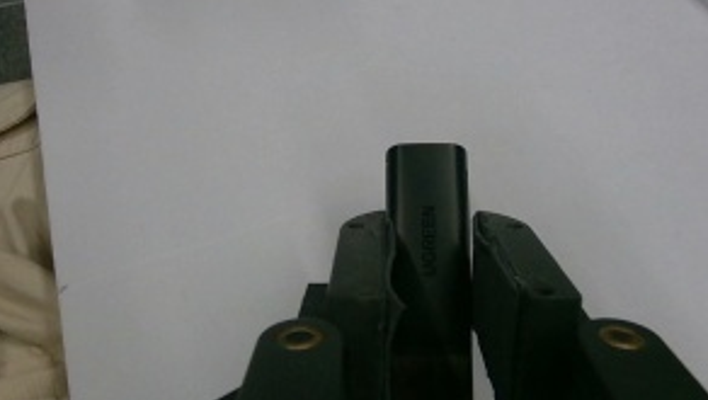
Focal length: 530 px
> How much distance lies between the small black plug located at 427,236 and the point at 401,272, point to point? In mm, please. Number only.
8
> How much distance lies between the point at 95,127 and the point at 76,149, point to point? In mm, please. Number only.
9
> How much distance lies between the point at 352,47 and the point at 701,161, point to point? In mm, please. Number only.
117
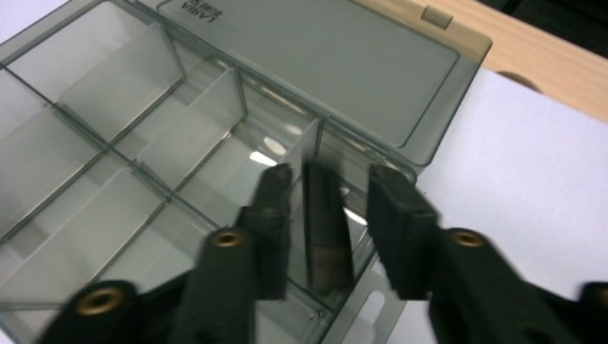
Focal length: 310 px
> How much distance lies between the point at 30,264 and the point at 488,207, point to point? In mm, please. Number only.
204
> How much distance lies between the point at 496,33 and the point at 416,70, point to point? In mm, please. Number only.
117
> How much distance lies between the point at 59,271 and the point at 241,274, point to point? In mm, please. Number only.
108
